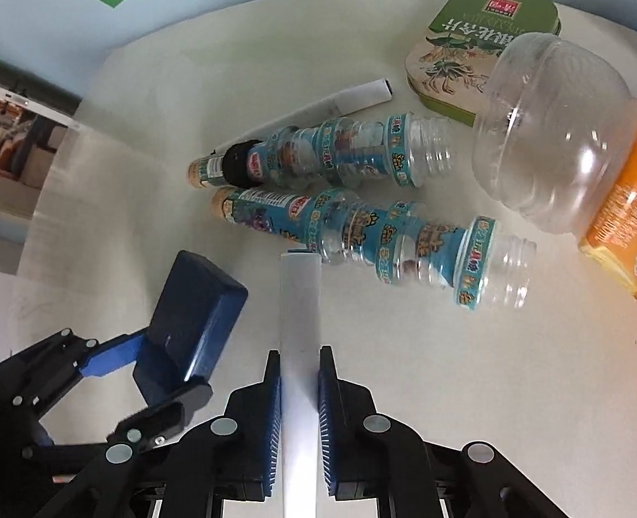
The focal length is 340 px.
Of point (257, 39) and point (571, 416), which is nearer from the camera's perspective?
point (571, 416)

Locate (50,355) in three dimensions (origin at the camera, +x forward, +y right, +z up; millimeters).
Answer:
(153, -163, -57)

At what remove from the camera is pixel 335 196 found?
137mm

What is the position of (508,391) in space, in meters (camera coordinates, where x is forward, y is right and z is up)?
(0.117, 0.079, -0.053)

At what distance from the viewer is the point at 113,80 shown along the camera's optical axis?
0.442m

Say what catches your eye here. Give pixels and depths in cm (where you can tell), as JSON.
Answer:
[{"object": "green tin", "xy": [478, 43]}, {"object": "white marker pen", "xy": [299, 359], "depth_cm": 10.9}, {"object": "large orange-labelled bottle", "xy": [628, 192]}]

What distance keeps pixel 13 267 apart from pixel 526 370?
90.20 inches

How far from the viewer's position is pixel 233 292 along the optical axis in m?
0.153

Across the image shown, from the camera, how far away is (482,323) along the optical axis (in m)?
0.129

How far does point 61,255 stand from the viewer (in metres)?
0.376

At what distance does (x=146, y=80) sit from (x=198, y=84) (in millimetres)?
145

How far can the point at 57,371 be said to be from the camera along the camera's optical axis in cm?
14.7

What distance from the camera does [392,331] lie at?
0.148m

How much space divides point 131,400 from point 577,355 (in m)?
0.299

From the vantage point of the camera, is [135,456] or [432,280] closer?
[135,456]

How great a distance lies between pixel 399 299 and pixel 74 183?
19.42 inches

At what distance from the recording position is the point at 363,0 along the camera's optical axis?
0.201m

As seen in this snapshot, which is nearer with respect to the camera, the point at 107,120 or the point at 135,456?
the point at 135,456
